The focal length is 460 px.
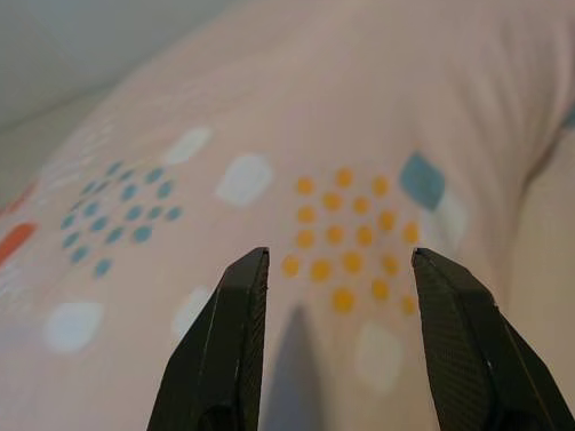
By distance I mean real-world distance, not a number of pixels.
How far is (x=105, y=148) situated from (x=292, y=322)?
5.24 inches

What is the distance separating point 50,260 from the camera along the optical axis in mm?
184

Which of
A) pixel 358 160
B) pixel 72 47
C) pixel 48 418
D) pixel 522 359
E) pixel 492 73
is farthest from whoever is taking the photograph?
pixel 72 47

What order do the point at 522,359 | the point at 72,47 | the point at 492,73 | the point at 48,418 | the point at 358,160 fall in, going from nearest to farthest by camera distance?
1. the point at 522,359
2. the point at 48,418
3. the point at 358,160
4. the point at 492,73
5. the point at 72,47

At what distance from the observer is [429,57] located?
23.0cm

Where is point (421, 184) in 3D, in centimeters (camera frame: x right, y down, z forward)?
(5.8, -1.4, 20.0)

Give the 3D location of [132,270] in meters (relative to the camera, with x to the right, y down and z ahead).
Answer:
(-0.057, 0.020, 0.172)

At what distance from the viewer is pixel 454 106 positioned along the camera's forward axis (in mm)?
221

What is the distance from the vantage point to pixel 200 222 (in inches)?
6.99

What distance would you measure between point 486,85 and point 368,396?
0.169 meters

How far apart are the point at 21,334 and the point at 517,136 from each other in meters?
0.240

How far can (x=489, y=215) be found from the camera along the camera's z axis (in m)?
0.216

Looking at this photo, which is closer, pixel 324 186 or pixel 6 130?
pixel 324 186

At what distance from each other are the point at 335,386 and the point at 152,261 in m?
0.079

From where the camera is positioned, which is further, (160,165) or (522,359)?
(160,165)

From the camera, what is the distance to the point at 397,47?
228 mm

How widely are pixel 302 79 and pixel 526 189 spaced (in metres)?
0.148

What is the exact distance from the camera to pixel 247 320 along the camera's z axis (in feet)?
0.272

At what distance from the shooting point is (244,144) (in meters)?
0.209

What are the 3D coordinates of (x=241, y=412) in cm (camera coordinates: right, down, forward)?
(-0.7, 3.0, 7.2)

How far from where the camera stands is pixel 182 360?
0.076 m

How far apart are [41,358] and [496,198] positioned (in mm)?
203

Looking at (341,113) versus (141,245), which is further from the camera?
(341,113)
